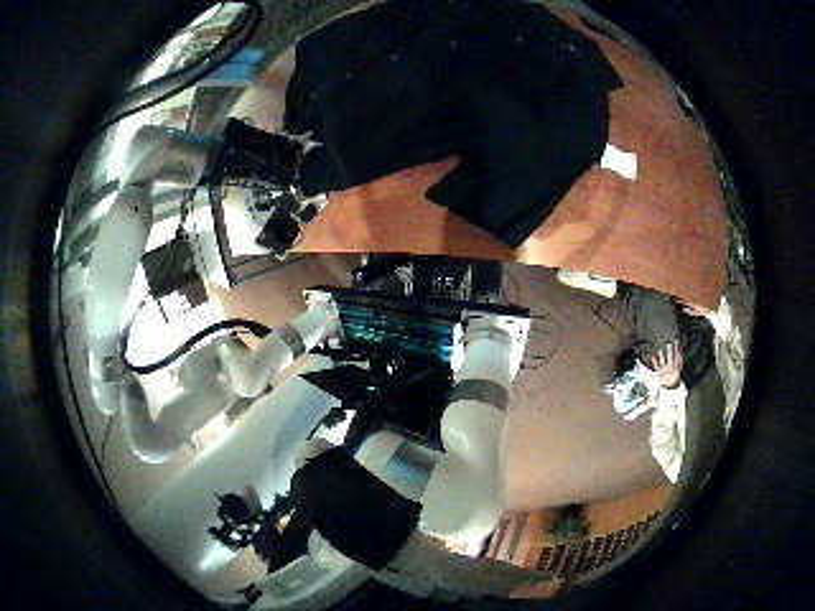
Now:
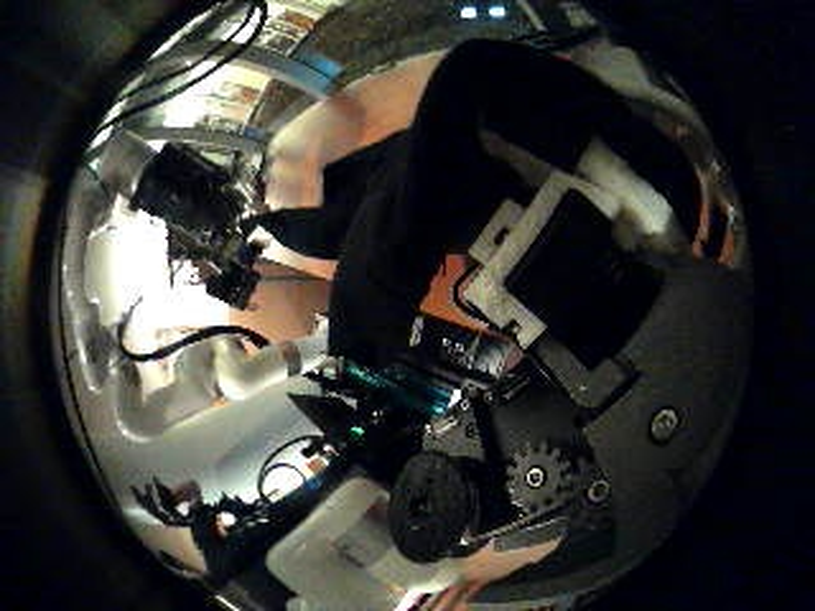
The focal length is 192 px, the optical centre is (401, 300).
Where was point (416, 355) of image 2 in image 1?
[411, 300]
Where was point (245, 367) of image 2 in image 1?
[254, 359]
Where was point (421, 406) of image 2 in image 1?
[427, 348]
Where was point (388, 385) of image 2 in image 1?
[391, 337]
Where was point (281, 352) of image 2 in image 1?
[280, 336]
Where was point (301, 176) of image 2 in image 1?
hidden
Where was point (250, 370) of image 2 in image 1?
[259, 360]
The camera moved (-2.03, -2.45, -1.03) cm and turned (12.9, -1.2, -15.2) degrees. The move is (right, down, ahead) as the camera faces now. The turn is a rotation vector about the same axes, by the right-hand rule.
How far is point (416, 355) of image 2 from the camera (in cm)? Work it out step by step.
Same point in image 1: (411, 300)
Lens distortion: small
With the camera's turn undone = (411, 300) rotated by (-12.9, 1.2, 15.2) degrees = (409, 347)
Parallax in y = 347 - 355 = -8 px, too small to triangulate
Estimated depth: about 42.0 cm
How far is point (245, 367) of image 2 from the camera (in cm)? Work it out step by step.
Same point in image 1: (254, 359)
Lens distortion: too large to triangulate
Estimated depth: about 33.0 cm
